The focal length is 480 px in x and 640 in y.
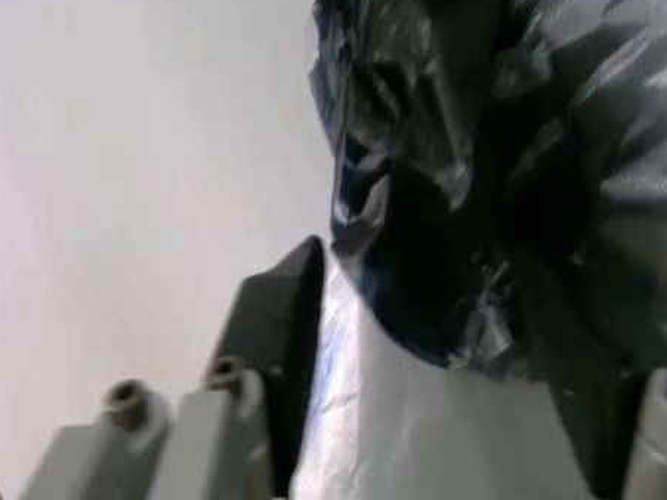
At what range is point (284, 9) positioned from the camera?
19.3 cm

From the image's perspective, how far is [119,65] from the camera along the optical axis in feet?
0.89

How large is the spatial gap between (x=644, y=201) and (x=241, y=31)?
0.16 metres

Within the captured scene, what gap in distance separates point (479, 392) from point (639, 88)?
0.236ft

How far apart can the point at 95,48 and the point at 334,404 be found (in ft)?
0.71

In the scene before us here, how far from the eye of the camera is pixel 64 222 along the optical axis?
35.6 cm

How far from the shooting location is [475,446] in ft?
0.45

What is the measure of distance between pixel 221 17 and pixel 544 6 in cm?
14.9

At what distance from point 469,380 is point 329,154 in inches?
3.61

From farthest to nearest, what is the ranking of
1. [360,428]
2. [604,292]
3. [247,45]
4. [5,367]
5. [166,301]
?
[5,367] > [166,301] > [247,45] > [360,428] > [604,292]

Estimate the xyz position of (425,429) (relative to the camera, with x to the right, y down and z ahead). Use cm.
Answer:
(2.8, 4.1, 14.4)

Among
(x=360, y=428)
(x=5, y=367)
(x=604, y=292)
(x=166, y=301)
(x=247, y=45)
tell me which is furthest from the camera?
(x=5, y=367)

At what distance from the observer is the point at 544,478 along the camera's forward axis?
130 millimetres

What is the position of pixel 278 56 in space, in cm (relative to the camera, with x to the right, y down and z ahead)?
(-2.2, -5.9, 20.1)

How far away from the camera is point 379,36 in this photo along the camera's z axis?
0.12 metres

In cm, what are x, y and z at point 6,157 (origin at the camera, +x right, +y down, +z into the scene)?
(-25.1, -5.3, 38.9)

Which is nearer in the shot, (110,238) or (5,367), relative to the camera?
(110,238)

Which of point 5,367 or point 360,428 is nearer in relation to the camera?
point 360,428

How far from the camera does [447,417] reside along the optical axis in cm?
14.1

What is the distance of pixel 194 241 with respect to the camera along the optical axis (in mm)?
267

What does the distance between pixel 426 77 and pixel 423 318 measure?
47 millimetres

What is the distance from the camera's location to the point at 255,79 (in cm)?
21.2

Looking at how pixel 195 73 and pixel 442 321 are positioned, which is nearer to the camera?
pixel 442 321
